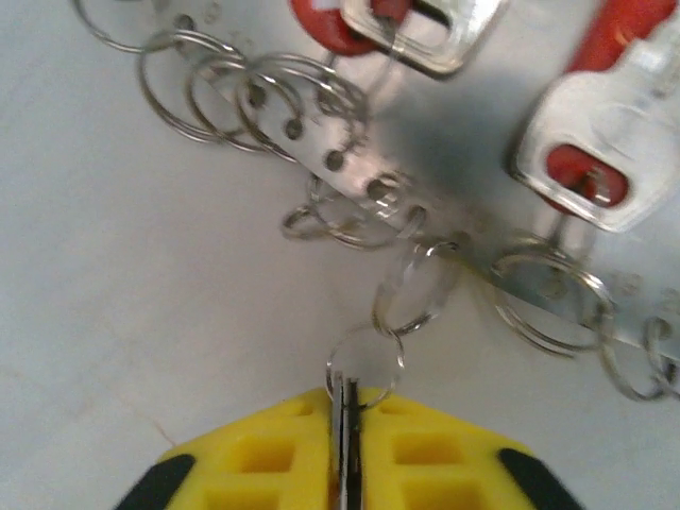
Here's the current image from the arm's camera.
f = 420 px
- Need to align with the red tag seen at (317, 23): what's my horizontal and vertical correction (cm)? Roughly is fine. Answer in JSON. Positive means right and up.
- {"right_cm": -1, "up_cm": 8}
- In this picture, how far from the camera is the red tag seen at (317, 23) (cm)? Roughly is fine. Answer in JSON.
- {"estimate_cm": 8}
